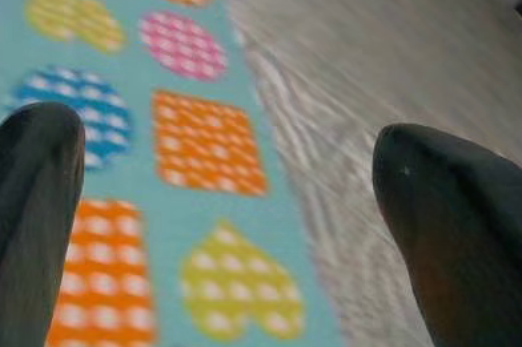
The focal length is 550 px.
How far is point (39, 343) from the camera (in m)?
0.081
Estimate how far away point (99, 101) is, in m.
0.590
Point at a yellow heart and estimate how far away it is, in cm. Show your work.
Location: (235, 283)
Endpoints: (191, 251), (285, 338)
Apparent size = sqrt((285 - 191)^2 + (338 - 251)^2) = 128 px
Physical size ≈ 11.3 cm
Depth = focal length * physical size / apparent size = 550 * 11.3 / 128 = 48.6 cm
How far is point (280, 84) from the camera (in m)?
0.789
